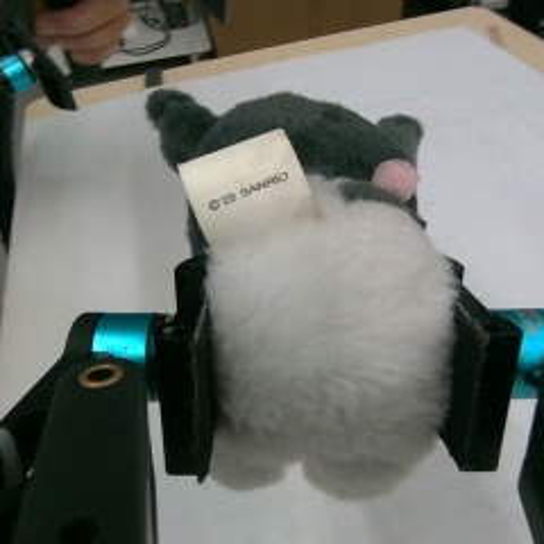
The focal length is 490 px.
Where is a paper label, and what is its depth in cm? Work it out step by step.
Position in the image: (250, 191)
Edge pixels: (232, 147), (263, 232)
Span in pixels = √((263 − 232)² + (232 − 147)²) = 90 px
True span ≈ 1.6 cm
Depth = focal length × true span / span in pixels = 490 × 1.6 / 90 = 8.7 cm
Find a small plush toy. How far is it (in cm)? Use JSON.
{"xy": [316, 307], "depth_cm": 8.2}
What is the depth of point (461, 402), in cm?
8.2
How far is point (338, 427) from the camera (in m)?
0.082
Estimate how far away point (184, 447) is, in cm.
7.8
